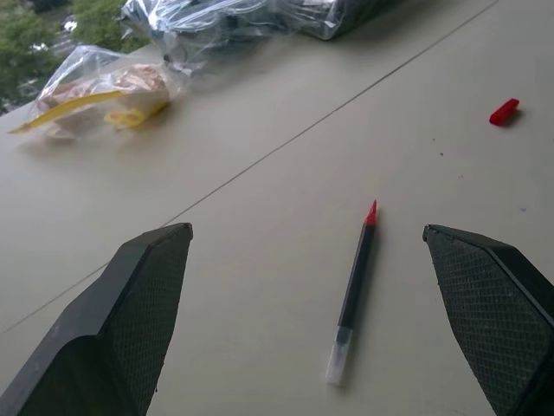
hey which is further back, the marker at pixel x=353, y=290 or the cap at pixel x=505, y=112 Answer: The cap.
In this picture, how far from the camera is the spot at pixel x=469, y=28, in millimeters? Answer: 379 millimeters.
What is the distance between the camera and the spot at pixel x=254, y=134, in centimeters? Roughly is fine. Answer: 35 centimeters.
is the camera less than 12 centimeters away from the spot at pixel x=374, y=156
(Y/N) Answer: N.
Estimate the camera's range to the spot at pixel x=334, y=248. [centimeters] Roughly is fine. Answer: 25 centimeters.
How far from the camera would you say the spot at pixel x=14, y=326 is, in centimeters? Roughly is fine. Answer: 26 centimeters.
